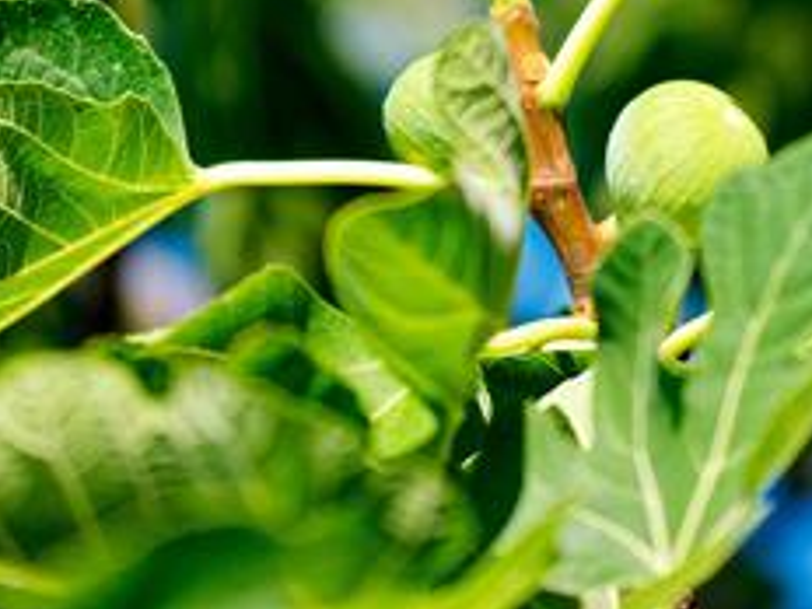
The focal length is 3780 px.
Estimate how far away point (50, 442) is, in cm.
57.2
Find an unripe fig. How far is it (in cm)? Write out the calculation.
Location: (677, 148)
Edge pixels: (610, 183), (747, 117)
Size in pixels = sqrt((747 - 610)**2 + (183 - 117)**2) = 152 px
True size ~ 2.8 cm
Depth = focal length * true size / size in pixels = 3780 * 2.8 / 152 = 69.6 cm
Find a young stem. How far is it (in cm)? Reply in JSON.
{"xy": [551, 152], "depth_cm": 68.2}
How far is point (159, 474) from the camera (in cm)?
56.9
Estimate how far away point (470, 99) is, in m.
0.62
